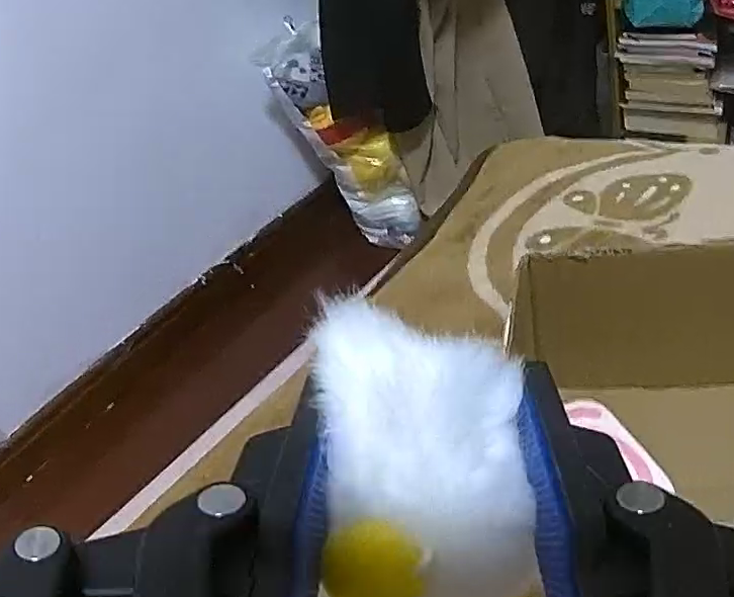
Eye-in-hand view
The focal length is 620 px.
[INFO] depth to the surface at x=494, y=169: 69.9 cm
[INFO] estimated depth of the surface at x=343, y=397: 11.2 cm
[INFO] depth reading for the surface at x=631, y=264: 28.0 cm
